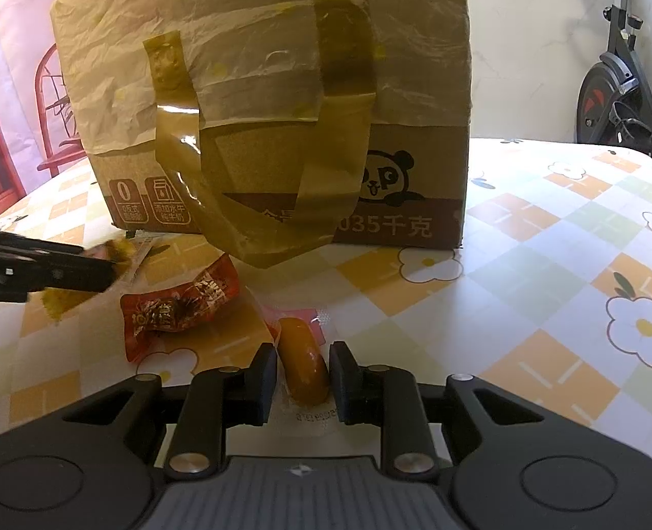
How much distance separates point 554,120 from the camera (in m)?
1.333

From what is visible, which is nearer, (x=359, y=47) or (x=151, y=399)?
(x=151, y=399)

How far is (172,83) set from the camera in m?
0.204

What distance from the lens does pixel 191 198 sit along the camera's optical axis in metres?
0.204

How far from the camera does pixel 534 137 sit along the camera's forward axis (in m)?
1.408

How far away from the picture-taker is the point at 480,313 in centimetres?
18.6

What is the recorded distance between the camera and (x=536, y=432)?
60 mm

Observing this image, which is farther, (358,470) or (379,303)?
(379,303)

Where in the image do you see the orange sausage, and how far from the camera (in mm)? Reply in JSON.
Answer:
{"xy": [302, 363], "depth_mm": 134}

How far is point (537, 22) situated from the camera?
3.656 feet

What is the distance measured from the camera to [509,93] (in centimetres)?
133.6

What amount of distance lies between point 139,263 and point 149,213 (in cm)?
4.7

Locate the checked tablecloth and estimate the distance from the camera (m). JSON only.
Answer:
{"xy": [559, 289], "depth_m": 0.190}

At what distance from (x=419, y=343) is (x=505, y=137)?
1583 millimetres

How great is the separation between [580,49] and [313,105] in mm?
1600

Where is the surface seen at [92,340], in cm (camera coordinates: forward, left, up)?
(20.0, 14.3, -4.7)

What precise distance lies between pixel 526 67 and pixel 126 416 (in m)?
1.681

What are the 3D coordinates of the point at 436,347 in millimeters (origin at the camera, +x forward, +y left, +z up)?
(174, -53, -39)

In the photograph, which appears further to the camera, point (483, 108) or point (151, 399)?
point (483, 108)
